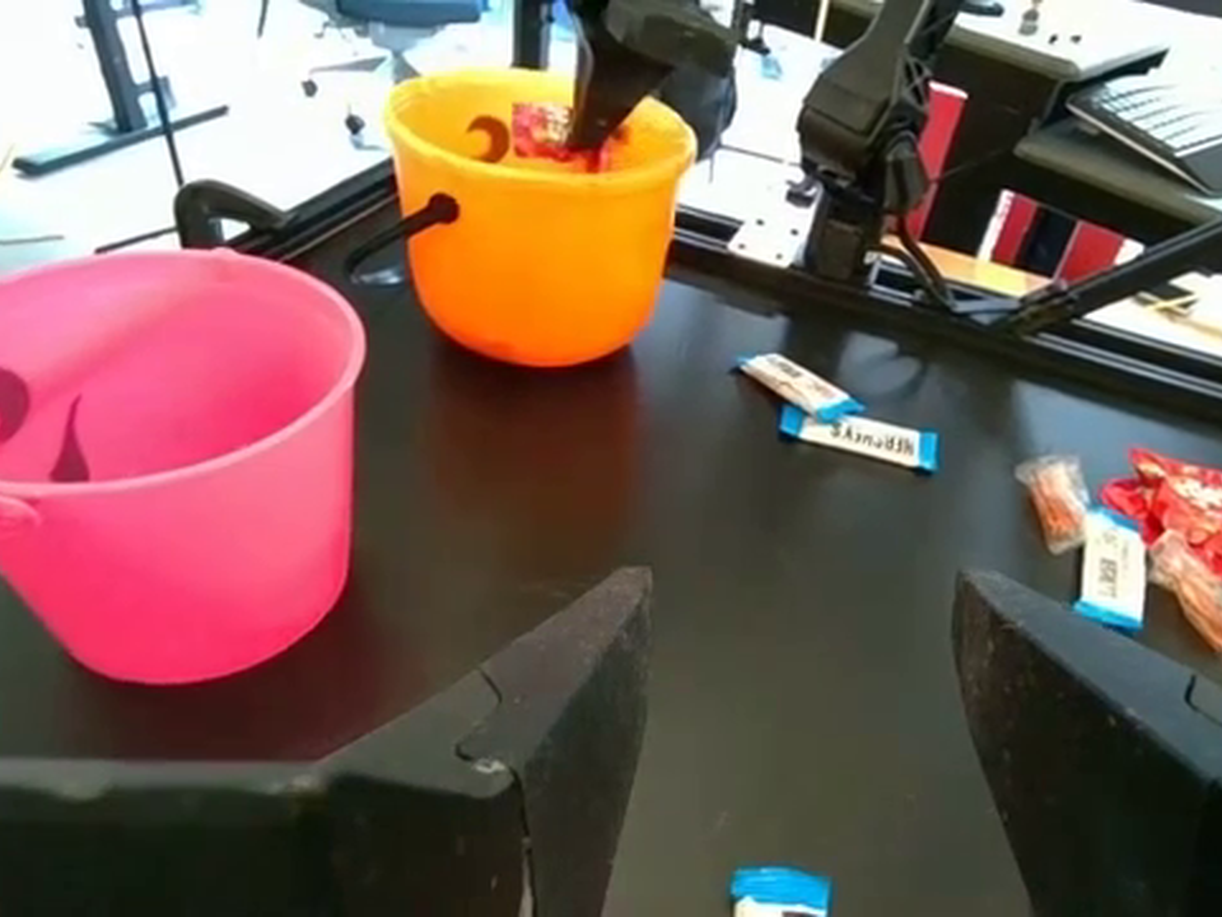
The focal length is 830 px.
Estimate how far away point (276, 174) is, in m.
2.558
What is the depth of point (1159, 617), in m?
0.428
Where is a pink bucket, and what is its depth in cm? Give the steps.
Position in the image: (120, 390)
Opposite edges: (122, 255), (122, 678)
Size in the image = 678 - 255 = 423 px
Real size ≈ 16.5 cm
Distance from the camera = focal length × real size / size in the image = 830 × 16.5 / 423 = 32.4 cm
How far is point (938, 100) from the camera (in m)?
0.884
